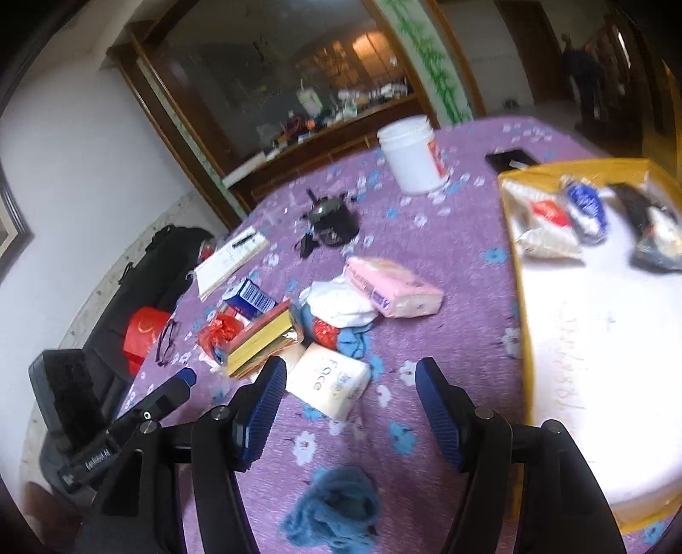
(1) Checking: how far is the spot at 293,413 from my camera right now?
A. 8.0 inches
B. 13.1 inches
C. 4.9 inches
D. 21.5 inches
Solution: A
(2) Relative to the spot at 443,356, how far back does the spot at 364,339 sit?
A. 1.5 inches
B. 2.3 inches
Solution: A
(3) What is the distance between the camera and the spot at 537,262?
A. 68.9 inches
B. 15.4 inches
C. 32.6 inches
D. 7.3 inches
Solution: D
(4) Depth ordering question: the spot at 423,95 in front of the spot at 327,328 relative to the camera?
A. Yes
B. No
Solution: B
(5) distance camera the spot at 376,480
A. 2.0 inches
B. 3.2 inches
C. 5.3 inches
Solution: C
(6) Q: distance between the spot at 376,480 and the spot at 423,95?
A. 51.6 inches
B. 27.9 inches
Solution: A
